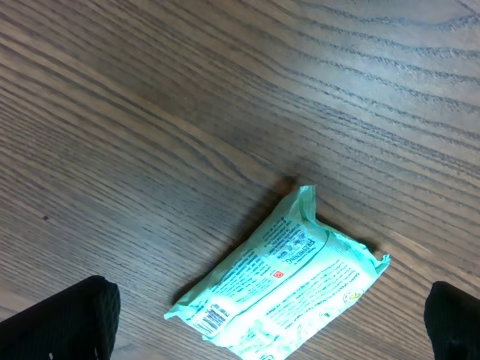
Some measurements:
- nearest fingertip candidate the green packet @ (298, 274) vs the small barcode @ (213, 320): green packet
